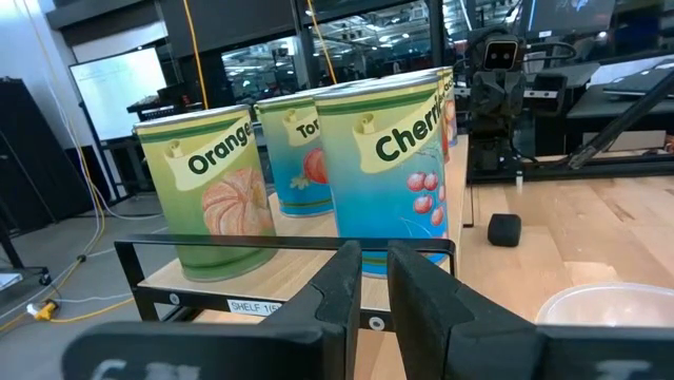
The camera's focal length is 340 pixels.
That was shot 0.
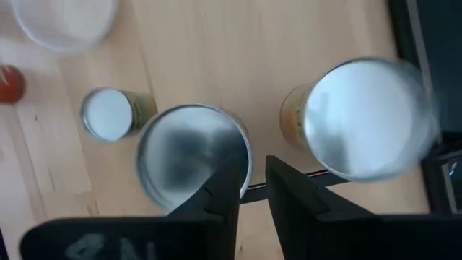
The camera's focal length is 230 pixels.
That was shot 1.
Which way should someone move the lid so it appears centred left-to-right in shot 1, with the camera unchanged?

left

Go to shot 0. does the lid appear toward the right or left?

left

